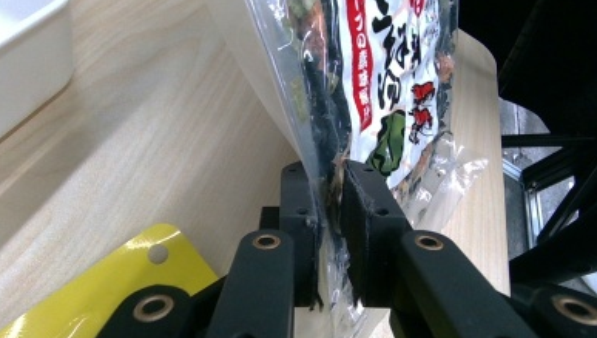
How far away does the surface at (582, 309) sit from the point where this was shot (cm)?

5.6 cm

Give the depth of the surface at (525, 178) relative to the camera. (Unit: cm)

123.8 cm

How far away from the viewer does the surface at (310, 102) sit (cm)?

9.7 cm

